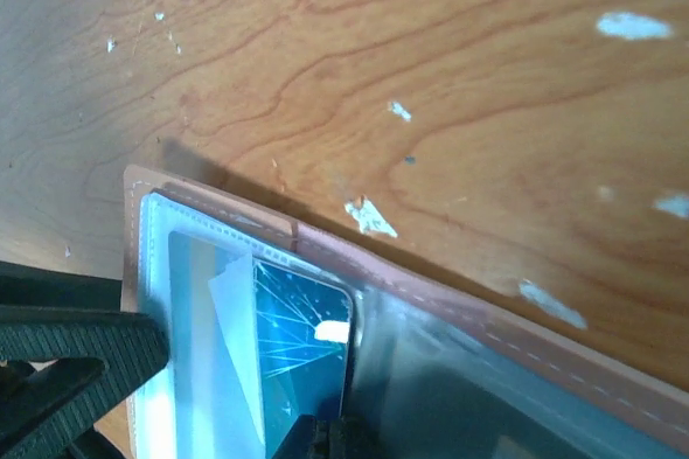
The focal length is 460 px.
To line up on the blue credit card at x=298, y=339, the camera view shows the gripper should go up.
